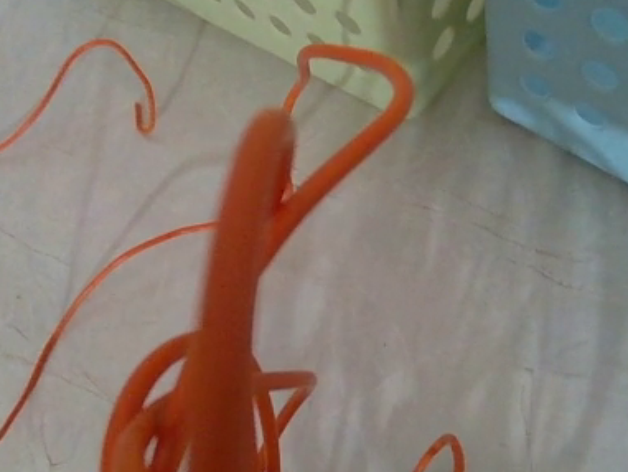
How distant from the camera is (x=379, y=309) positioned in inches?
6.80

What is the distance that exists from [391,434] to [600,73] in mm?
93

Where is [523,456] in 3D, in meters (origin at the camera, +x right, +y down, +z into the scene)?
(0.048, 0.051, 0.150)

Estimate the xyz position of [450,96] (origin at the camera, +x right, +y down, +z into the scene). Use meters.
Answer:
(0.039, -0.040, 0.195)

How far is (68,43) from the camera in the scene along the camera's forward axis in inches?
9.68

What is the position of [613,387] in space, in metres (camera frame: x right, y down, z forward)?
(0.069, 0.035, 0.152)

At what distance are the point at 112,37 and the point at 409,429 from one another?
17.7 centimetres

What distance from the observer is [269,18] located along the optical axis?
0.192 m

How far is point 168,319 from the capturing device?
0.609ft

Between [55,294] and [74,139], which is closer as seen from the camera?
[55,294]

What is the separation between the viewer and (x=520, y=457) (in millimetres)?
150

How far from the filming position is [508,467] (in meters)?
0.149

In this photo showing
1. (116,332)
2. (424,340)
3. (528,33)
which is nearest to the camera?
(528,33)

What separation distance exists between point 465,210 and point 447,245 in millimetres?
11

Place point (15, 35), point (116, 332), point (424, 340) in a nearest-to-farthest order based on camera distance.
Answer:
point (424, 340), point (116, 332), point (15, 35)

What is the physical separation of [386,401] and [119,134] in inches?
5.04

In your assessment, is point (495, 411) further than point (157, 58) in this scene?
No

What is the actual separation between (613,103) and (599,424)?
7.1cm

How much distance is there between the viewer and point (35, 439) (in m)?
0.178

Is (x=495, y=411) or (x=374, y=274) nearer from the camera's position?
(x=495, y=411)

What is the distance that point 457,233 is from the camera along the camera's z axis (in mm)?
177

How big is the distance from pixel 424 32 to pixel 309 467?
0.110 m

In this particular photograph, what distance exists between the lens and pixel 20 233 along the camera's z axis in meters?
0.212
